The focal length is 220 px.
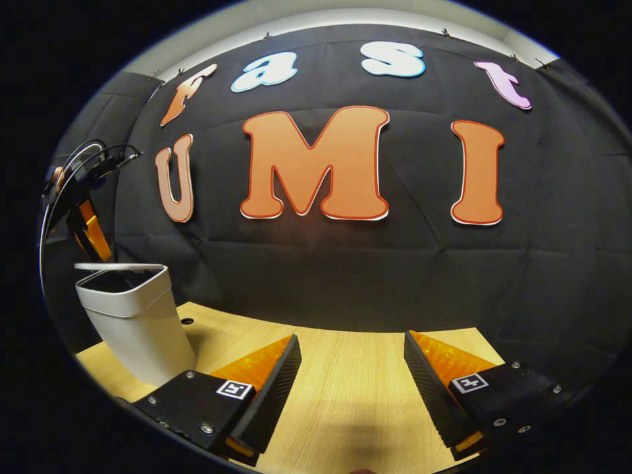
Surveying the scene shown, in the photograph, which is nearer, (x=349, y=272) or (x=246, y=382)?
(x=246, y=382)

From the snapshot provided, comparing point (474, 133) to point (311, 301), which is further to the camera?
point (311, 301)

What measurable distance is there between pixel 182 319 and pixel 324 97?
33.75 inches

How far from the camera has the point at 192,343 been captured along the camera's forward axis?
444mm

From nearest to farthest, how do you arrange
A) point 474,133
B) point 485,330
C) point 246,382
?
1. point 246,382
2. point 474,133
3. point 485,330

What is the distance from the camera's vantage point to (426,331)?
20.02 inches

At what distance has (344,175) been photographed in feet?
1.412

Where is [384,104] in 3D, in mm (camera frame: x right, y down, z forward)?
(142, -349, 375)

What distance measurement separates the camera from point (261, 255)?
537 mm

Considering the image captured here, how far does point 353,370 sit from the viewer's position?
0.388m

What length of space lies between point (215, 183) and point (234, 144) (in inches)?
4.99

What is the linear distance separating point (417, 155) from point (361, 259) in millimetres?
299

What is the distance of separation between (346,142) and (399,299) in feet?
1.484

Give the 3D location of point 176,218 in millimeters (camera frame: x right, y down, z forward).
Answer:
(-457, -71, 576)

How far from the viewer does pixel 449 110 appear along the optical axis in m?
0.339

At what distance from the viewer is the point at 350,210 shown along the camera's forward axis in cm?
44.9

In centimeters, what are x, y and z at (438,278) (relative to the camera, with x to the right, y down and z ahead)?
(30.3, 11.6, 45.0)

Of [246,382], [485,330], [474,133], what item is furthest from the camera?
[485,330]

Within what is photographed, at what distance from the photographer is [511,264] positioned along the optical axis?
0.387m

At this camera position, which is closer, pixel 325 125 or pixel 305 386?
pixel 305 386

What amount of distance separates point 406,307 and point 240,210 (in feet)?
1.712

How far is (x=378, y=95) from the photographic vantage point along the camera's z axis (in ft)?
1.228

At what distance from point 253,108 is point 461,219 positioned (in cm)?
61.2
